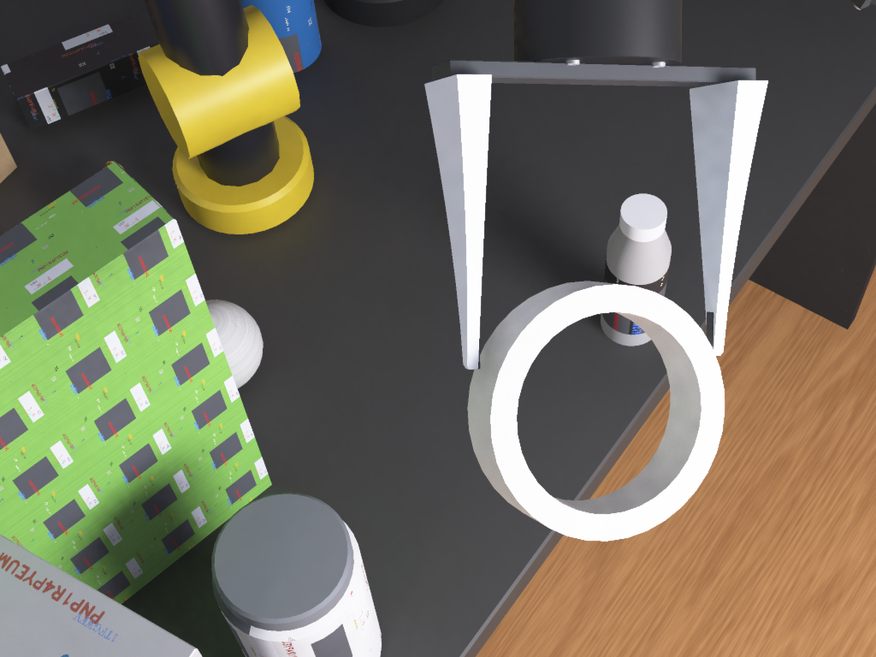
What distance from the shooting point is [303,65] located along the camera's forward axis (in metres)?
1.090

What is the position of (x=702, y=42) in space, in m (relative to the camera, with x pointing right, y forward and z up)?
(0.226, 1.094, 0.244)

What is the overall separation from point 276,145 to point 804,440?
34.12 inches

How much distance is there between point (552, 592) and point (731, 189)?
1.063 metres

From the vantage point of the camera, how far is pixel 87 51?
1.074 m

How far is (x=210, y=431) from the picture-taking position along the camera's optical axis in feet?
2.573

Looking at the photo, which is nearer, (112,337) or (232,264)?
(112,337)

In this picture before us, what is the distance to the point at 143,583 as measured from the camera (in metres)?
0.843

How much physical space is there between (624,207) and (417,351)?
19.5 centimetres

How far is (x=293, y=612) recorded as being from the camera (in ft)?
2.217

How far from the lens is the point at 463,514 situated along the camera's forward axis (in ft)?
2.833

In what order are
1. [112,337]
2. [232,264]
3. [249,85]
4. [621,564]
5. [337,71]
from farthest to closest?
[621,564] > [337,71] > [232,264] > [249,85] > [112,337]

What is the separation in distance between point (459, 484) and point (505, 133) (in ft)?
1.049

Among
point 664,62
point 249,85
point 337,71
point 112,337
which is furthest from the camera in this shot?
point 337,71

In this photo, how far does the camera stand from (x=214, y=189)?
3.240 feet

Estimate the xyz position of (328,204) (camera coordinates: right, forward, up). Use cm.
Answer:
(-8.7, 101.8, 9.8)

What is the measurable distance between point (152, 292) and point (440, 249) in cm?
36.1

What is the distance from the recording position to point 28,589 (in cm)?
62.0

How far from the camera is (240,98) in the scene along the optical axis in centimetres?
90.7

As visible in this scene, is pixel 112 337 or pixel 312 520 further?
pixel 312 520

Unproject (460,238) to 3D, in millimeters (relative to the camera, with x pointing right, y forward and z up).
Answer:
(8, 461, 32)

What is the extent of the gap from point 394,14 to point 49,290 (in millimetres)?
573
